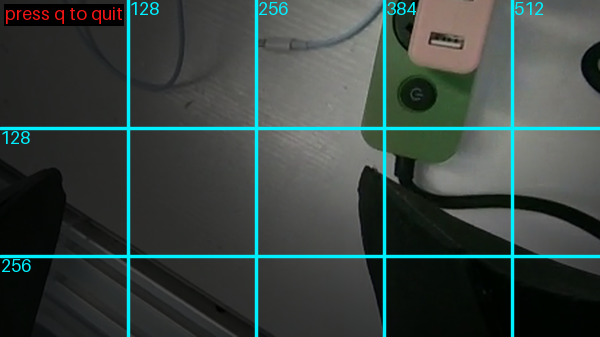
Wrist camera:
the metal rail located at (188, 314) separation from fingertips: 23.0 centimetres
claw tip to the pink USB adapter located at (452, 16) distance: 11.3 centimetres
